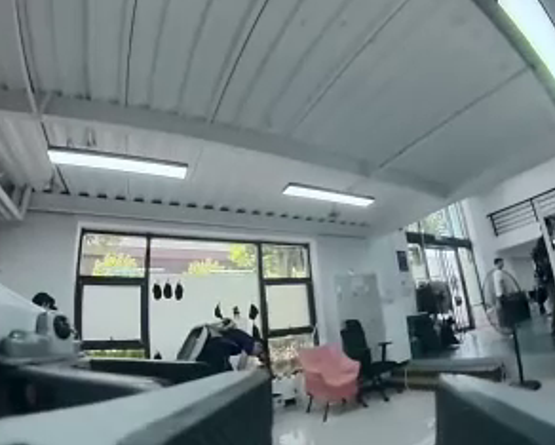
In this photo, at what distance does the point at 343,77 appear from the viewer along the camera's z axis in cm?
206.7

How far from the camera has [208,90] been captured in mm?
2212

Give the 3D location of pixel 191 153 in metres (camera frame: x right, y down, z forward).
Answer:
(-0.900, -0.707, 2.996)

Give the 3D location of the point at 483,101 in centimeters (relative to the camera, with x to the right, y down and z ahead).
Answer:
(185.2, -118.5, 212.0)

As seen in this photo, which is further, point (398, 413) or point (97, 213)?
point (97, 213)

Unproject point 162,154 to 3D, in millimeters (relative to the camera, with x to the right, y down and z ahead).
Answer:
(-1198, -689, 2985)

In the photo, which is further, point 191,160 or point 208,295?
point 208,295

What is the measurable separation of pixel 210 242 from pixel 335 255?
83.85 inches

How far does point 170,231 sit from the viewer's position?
4.37 m

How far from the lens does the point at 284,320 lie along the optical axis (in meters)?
4.74

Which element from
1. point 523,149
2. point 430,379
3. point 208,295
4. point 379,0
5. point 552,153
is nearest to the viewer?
point 379,0

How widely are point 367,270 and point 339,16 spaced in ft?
14.13

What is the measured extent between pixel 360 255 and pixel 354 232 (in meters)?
0.44

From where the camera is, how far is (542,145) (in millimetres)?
2455

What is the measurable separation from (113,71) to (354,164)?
96.58 inches

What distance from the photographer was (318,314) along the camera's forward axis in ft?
15.79

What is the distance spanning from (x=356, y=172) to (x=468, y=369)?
2940 millimetres

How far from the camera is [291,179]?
360.4 cm

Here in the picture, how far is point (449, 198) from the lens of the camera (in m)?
3.73

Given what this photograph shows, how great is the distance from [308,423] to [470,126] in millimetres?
3866

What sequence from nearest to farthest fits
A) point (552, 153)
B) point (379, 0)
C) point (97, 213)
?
point (379, 0) → point (552, 153) → point (97, 213)

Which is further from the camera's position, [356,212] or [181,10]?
[356,212]

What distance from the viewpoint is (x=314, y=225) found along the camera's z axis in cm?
499.9
